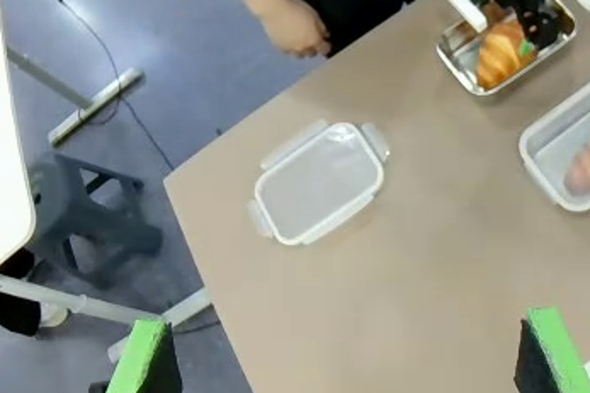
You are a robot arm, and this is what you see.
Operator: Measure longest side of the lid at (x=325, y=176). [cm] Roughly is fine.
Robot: Around 23 cm long.
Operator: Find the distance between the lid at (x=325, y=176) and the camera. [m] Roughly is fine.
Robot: I'd say 0.91 m.
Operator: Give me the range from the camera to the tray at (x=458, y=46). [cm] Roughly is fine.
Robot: The depth is 90 cm.
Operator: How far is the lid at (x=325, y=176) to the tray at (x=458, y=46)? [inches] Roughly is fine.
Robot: My estimate is 11 in.
